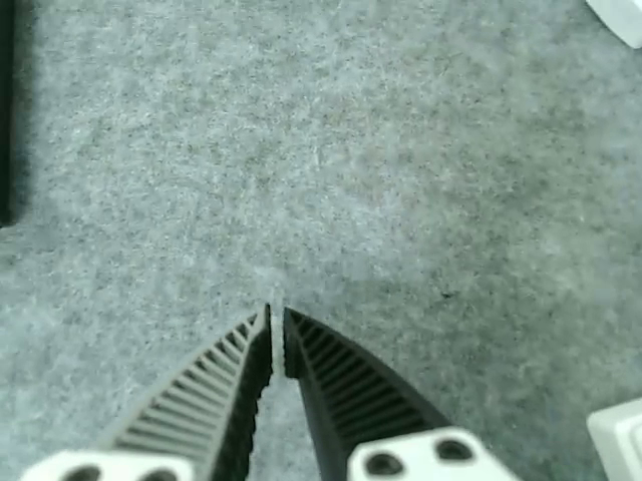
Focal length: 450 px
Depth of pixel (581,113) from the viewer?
The depth is 0.188 m.

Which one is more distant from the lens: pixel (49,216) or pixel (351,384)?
Pixel (49,216) is further away.

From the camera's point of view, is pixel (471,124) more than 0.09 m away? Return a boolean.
True

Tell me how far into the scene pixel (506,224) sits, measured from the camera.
The depth is 0.177 m.

